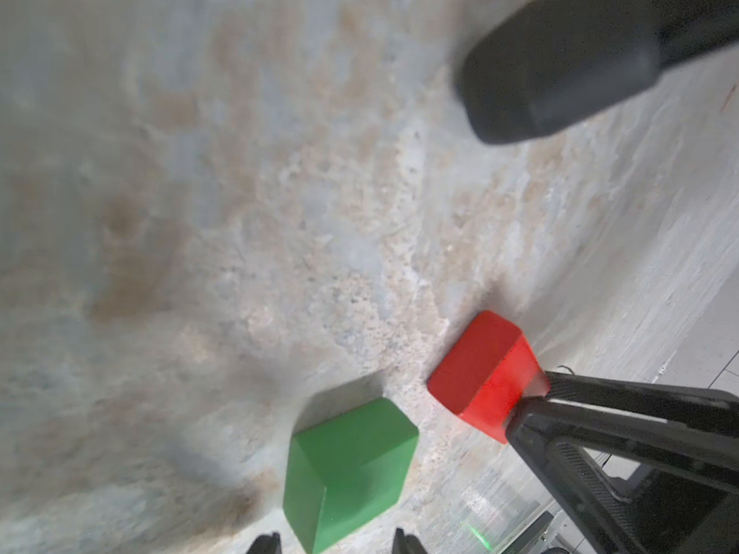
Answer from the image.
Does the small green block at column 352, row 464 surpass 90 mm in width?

Nope

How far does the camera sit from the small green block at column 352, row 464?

The camera is 3.4 in from the small green block at column 352, row 464.

